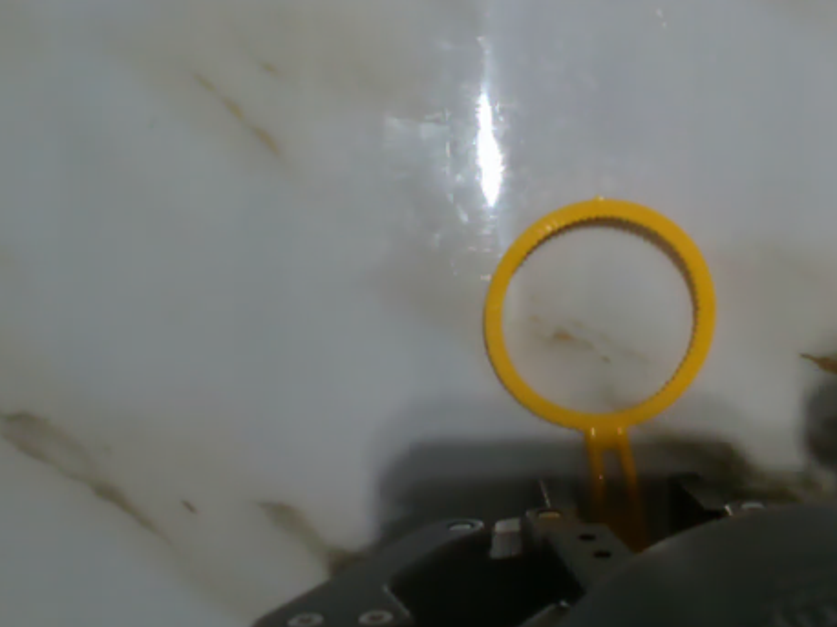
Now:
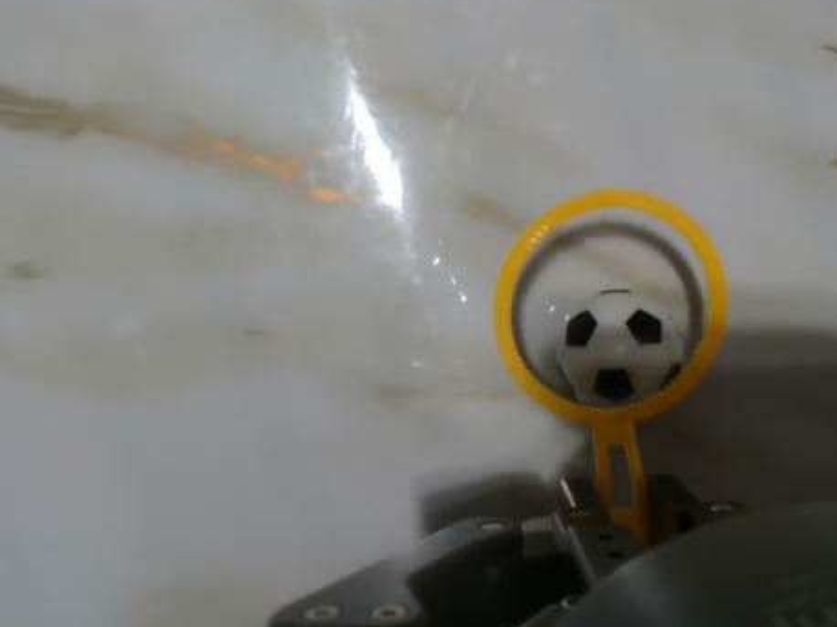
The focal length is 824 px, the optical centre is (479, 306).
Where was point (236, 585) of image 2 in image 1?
out of view
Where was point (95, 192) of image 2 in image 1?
out of view
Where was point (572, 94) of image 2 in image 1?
out of view
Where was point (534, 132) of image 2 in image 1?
out of view
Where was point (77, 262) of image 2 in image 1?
out of view
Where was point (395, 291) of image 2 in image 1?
out of view
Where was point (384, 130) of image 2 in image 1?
out of view
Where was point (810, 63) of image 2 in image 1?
out of view
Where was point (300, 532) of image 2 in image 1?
out of view
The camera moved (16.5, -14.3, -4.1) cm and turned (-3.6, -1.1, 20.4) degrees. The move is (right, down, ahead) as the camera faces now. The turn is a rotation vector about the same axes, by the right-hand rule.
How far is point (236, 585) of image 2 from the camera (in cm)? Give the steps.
Match in image 1: out of view, so can't triangulate
Estimated depth ≈ 25.5 cm
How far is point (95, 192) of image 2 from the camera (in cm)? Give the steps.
Match in image 1: out of view, so can't triangulate
Estimated depth ≈ 24.9 cm
